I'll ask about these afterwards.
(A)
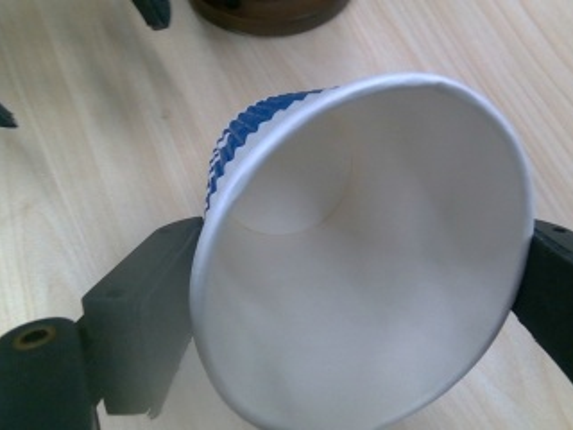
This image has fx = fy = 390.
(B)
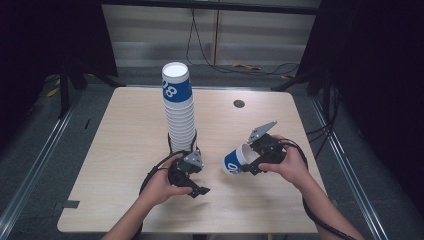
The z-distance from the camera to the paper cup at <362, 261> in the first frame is 0.138m.
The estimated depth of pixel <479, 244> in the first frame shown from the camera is 0.092m.
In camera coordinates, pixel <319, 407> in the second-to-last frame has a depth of 0.086m.
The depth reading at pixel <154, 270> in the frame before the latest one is 0.072m.
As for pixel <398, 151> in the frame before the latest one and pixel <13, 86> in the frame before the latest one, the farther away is pixel <13, 86> in the frame before the latest one.
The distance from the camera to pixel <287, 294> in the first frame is 0.127m.
